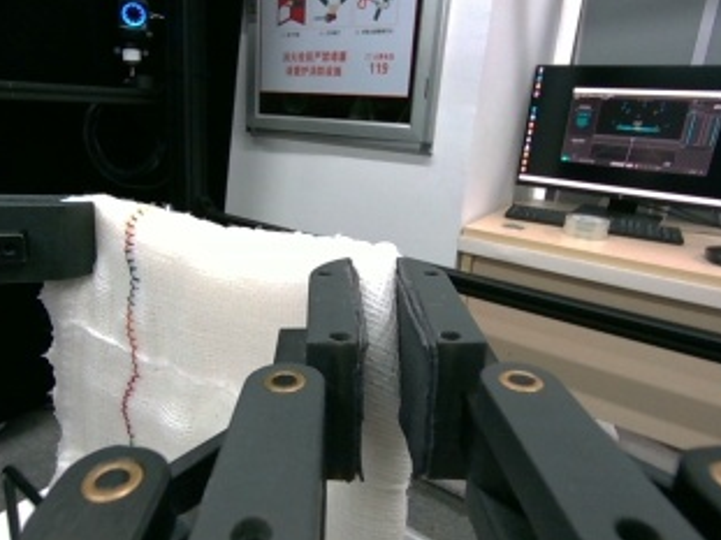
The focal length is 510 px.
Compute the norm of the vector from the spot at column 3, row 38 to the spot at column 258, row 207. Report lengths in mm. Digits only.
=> 800
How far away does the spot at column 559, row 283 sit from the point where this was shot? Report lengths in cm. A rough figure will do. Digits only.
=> 121
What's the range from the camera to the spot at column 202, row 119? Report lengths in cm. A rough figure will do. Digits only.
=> 134
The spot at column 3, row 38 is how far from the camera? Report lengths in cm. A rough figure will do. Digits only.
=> 105
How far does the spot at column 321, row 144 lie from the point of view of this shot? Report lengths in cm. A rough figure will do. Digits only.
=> 146
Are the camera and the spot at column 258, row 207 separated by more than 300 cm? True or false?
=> False.
